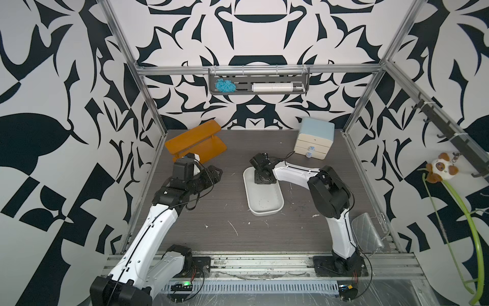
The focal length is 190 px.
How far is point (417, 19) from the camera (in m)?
0.765
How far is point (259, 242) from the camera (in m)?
0.814
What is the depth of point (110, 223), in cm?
77.8
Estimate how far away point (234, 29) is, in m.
0.817
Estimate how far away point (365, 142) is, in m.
1.094
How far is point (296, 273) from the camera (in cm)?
73.7
